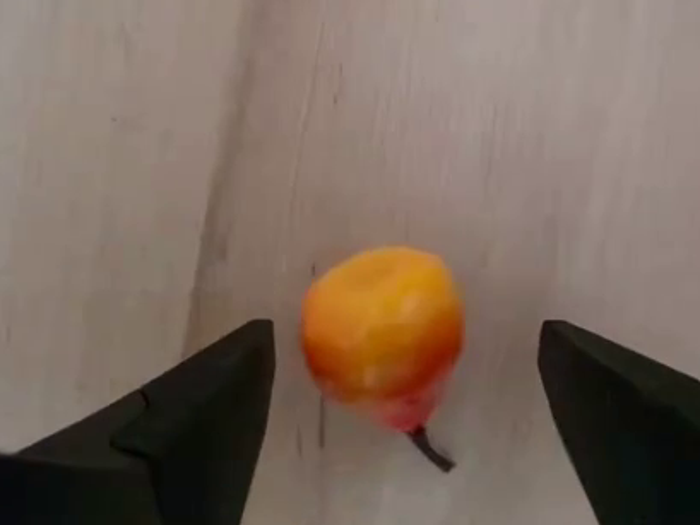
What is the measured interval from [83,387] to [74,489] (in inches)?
2.97

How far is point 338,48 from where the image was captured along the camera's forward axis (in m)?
0.114

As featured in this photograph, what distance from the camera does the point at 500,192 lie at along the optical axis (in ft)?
0.377

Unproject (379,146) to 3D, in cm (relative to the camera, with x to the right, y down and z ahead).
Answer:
(0.6, -2.4, 11.4)

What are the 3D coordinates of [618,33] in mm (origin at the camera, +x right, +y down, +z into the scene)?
(57, -49, 115)

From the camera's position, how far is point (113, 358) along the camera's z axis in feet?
0.375

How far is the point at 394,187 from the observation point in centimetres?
11.4

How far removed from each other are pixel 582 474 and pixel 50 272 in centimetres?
10.7

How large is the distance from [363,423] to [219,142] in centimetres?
6.5

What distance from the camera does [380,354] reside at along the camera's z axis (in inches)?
3.59

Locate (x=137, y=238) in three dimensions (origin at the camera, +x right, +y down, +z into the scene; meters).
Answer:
(-0.043, -0.005, 0.114)

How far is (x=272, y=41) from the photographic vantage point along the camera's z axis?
0.113 metres

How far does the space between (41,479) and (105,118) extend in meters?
0.089

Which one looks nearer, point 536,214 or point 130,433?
point 130,433

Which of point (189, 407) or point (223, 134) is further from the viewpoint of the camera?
point (223, 134)

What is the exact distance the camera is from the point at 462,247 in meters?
0.115

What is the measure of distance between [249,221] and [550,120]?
0.066m

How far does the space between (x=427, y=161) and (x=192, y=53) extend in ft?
0.174

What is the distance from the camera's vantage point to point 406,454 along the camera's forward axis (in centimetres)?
11.6

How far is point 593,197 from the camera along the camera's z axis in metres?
0.115

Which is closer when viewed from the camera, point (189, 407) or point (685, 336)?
point (189, 407)
